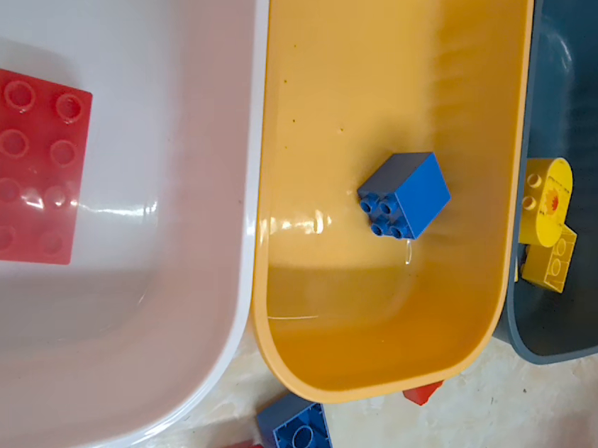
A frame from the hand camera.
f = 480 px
The blue lego @ (406,194) lands on which side, left or right, if the image is flipped top-to-bottom? Answer in JSON.
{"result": "right"}
If the red lego @ (31,166) were shoved straight away from the blue lego @ (406,194), which way would it slide in the camera's view, left or right? Answer in JSON.
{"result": "left"}
Of the statements the red lego @ (31,166) is nearer or the blue lego @ (406,194) is nearer, regarding closeness to the lens, which one is an error? Answer in JSON.
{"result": "the blue lego is nearer"}
